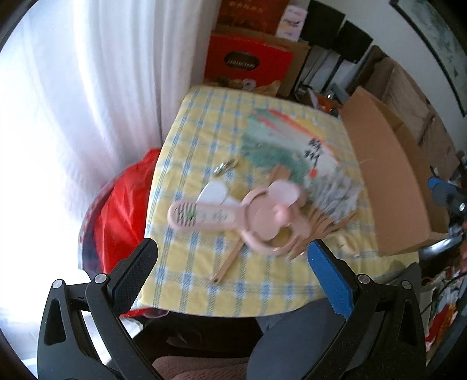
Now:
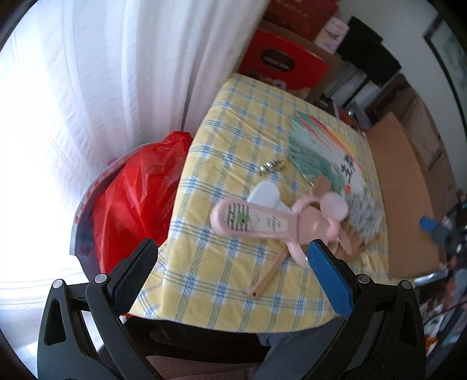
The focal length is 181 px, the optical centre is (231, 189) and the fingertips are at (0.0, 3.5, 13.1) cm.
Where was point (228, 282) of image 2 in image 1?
[192, 271]
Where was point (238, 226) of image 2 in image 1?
[188, 222]
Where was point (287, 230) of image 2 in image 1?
[235, 221]
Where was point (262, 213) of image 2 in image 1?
[209, 209]
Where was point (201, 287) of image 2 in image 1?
[170, 277]
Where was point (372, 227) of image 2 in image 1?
[346, 206]
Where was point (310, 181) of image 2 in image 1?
[266, 173]
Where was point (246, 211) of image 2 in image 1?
[194, 209]
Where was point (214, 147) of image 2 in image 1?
[173, 159]
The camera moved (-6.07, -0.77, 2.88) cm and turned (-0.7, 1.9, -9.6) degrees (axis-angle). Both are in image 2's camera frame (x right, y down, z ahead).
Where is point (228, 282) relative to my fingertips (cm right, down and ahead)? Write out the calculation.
Match in image 1: (192, 271)
Lens distortion: too large to triangulate
Depth by eye ≈ 15.4 cm
Right of the camera ≈ -0.3 cm
Down from the camera ≈ 8.6 cm
From the fingertips = (right, down, depth) - fingertips = (-0.3, 8.6, 15.4) - (0.0, 3.5, 13.1) = (-0.3, 5.1, 2.3) cm
Would the fingertips close on that exact spot? no
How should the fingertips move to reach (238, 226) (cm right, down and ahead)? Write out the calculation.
Match in image 1: (188, 222)
Lens distortion: small
Without the rotation = (188, 222) rotated by (0.7, -1.9, 9.6) degrees = (177, 212)
Parallax in x = 177 - 238 = -61 px
Pixels from centre = 177 - 231 = -54 px
Depth = (focal length * move right - pixels from centre * move ahead) / parallax = (181 * (-6.07) - (-54) * 2.88) / (-61) = (-1098.67 - (-155.52)) / (-61) = -943.15 / (-61) = 15.5 cm
Right of the camera = (x - centre x) * depth / focal length = (238 - 231) * 15.5 / 181 = 0.6 cm
Down from the camera = (y - centre y) * depth / focal length = (226 - 189) * 15.5 / 181 = 3.2 cm
From the fingertips = (right, down, depth) - fingertips = (0.6, 3.2, 15.5) - (0.0, 3.5, 13.1) = (0.6, -0.3, 2.4) cm
Would the fingertips close on that exact spot? no
